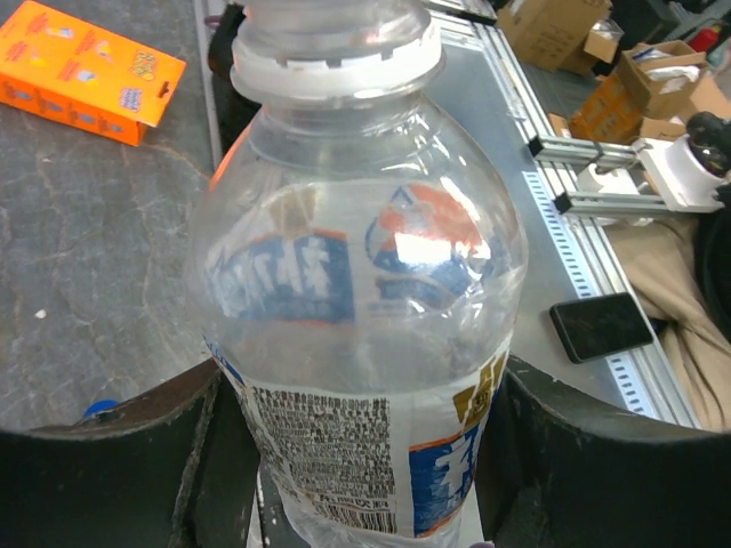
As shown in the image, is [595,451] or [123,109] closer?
[595,451]

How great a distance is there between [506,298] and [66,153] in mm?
492

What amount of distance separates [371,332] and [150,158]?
47.6 centimetres

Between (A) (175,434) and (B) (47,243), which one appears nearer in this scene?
(A) (175,434)

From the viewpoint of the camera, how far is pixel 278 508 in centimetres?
36.5

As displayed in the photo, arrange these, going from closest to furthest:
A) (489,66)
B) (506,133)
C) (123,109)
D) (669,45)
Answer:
(123,109)
(506,133)
(489,66)
(669,45)

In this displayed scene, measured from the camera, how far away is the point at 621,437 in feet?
0.201

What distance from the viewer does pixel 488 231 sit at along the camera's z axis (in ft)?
0.255

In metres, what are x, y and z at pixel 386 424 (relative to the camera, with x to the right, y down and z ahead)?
(0.003, 0.026, 0.079)

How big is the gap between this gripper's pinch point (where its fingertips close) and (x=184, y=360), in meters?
0.295

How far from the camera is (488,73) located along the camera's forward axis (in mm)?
812

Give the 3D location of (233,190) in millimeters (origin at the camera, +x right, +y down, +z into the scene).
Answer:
(-25, -15, 81)

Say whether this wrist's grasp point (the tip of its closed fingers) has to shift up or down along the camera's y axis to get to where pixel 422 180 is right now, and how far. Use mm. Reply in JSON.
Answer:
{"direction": "up", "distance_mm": 35}

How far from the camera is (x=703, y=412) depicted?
69.6cm

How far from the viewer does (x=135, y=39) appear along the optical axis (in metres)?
0.529

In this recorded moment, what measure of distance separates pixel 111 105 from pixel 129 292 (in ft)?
0.609

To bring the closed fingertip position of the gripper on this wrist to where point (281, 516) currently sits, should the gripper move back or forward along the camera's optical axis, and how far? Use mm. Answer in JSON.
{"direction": "forward", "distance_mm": 214}

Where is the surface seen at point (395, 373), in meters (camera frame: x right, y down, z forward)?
(0.004, 0.016, 0.074)

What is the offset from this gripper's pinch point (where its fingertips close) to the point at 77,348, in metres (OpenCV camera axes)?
(-0.238, 0.040, 0.211)

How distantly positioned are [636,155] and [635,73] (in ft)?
5.442

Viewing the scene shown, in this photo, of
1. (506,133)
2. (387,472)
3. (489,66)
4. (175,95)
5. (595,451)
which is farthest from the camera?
(489,66)

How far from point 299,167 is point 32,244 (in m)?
0.417

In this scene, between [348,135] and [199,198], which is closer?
[348,135]

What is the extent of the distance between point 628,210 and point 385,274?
32.16 inches

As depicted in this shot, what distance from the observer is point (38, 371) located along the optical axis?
1.127 feet

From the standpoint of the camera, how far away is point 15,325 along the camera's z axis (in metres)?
0.351

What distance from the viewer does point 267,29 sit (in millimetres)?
68
